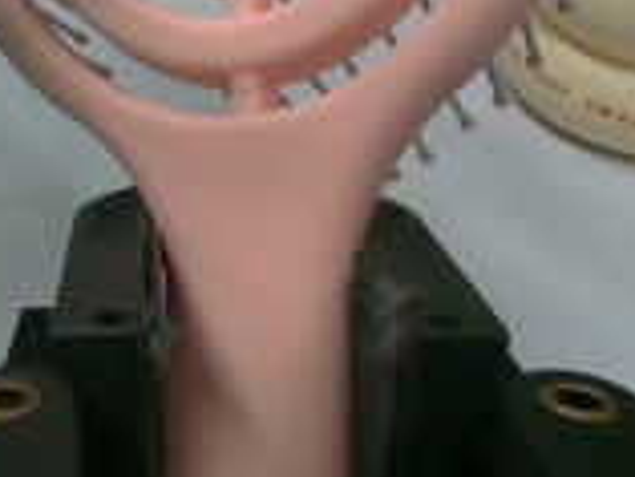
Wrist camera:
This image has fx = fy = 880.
From where this photo was taken, how far away is pixel (552, 264)? Reply in plain English. Answer: Somewhere near 26.0 cm.
Is pixel (196, 390) farther from the camera than pixel (624, 94)? True or false? Answer: false
Kindly provide the distance between pixel (592, 2) and pixel (552, 264). Reply in plain English. Answer: Best guess: 7.3 cm.
What's the distance to pixel (592, 2) from the camera position? Reply in plain English. Answer: Maybe 25.7 cm.
Between pixel (434, 147) and pixel (620, 333), which is further from where the shot was taken? Reply in plain English. Answer: Pixel (434, 147), by depth.
Based on this photo, what's the distance between pixel (434, 147) and pixel (196, 390)? Reply in plain English. Answer: That's roughly 21.7 cm.
